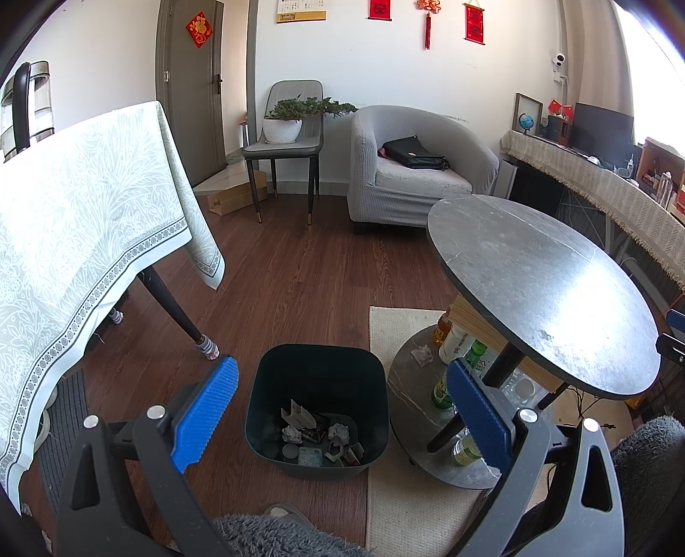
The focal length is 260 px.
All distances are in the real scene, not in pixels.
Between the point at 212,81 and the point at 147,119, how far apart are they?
2.47 m

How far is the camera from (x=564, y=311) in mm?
217

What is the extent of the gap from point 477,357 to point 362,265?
31.03 inches

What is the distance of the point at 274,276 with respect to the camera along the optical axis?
1083 millimetres

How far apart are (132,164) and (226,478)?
2.270ft

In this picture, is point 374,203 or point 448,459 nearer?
point 448,459

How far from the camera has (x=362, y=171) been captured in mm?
1074

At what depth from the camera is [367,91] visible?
1.32m

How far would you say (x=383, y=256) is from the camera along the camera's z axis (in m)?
1.22

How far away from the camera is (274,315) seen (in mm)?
911

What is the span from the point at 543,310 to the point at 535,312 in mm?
15

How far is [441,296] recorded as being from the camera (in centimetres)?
101.8

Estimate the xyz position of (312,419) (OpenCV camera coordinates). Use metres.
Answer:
(-0.067, 0.326, 0.572)

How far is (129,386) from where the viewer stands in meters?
0.61

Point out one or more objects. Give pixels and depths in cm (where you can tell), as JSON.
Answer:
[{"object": "pale green cloth", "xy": [77, 239]}, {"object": "long sideboard", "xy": [607, 193]}, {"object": "plant", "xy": [294, 109], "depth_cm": 108.4}, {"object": "grey armchair", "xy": [410, 171], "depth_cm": 113.8}, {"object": "crumpled tissue", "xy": [422, 354], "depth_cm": 63.7}, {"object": "dark bin", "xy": [317, 368], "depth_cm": 51.3}]

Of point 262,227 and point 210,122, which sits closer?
point 262,227

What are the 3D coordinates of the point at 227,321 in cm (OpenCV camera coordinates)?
(-40.1, 13.3, 87.5)

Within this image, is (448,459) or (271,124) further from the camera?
(271,124)
